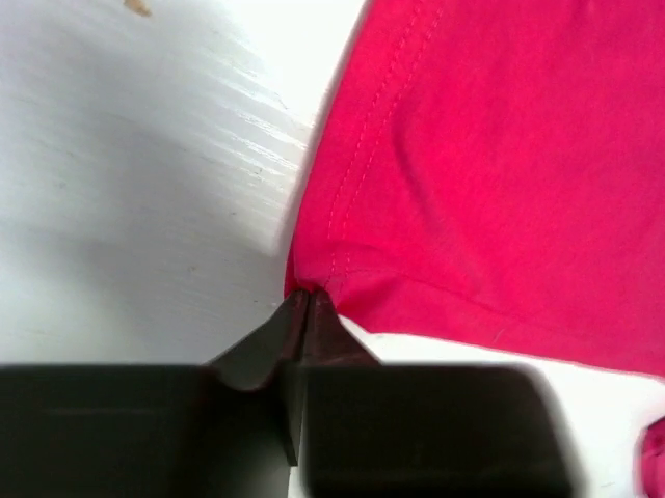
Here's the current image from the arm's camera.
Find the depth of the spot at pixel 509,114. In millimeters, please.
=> Maybe 133 mm.
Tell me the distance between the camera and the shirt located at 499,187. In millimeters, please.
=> It's roughly 149 mm from the lens.
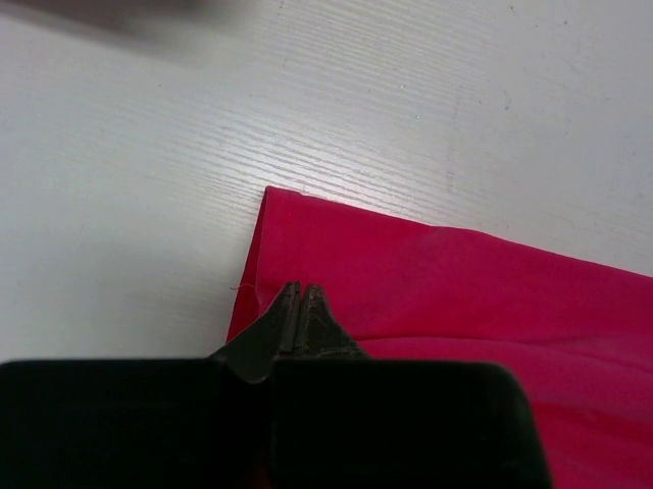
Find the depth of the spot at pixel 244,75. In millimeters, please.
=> Maybe 219 mm.
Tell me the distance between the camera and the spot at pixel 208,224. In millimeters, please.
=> It's roughly 217 mm from the lens.
